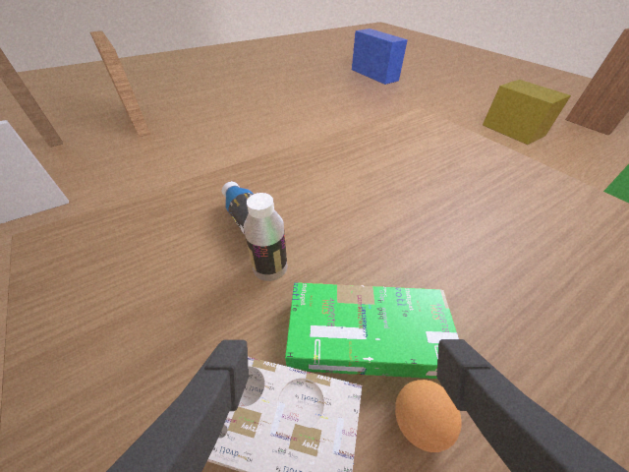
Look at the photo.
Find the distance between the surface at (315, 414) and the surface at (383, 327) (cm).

11.0 cm

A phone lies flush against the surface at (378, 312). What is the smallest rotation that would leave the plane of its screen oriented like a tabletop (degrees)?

0 deg

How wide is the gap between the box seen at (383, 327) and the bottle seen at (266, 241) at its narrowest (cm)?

4.0 cm

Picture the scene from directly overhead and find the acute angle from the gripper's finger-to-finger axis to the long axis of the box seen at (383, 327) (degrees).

3 deg

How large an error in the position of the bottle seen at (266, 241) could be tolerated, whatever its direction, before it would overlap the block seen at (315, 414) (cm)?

11.4 cm

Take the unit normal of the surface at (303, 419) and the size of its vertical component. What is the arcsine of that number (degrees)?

90 deg

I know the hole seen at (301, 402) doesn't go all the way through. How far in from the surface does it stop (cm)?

0.4 cm

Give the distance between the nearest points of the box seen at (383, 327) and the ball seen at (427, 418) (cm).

1.2 cm

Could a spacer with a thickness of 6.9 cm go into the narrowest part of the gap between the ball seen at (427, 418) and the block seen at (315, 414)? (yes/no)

no

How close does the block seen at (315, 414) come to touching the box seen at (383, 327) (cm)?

0.7 cm

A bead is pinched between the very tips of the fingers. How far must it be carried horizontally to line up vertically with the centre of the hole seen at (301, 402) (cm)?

3.5 cm

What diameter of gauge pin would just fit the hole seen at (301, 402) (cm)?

4.3 cm

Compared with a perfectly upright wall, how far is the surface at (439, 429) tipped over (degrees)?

55 deg

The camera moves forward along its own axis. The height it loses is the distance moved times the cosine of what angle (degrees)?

44 deg

